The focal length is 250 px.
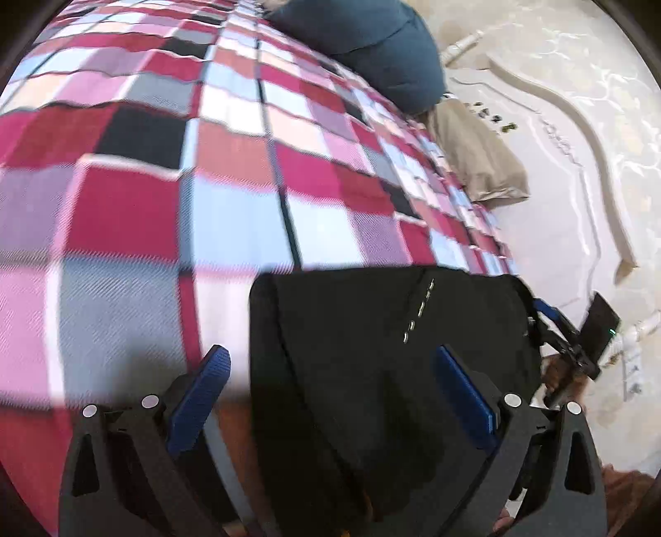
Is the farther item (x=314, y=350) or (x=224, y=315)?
(x=314, y=350)

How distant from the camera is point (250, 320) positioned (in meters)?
0.110

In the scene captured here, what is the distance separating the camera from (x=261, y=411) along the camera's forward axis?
95 millimetres

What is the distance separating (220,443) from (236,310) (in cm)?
5.9

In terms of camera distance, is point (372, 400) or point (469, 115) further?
point (469, 115)

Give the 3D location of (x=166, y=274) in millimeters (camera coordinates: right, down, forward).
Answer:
(-69, -1, 90)

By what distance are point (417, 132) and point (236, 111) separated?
575mm

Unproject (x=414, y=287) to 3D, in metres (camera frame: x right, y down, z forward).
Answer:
(0.070, 0.010, 0.203)

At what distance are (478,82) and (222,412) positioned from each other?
1373 millimetres

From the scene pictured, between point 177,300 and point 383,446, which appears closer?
point 177,300

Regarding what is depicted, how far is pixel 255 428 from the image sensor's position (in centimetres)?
8.9

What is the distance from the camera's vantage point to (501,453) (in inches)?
1.63

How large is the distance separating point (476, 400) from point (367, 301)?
3.96 inches

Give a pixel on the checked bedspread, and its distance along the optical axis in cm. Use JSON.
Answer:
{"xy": [206, 165], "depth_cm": 12.5}

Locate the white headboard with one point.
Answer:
(557, 136)

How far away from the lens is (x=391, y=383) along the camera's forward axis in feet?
0.468

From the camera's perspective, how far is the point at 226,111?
0.154 metres

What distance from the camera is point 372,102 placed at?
1.446 feet

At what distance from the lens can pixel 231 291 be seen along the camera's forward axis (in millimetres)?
109
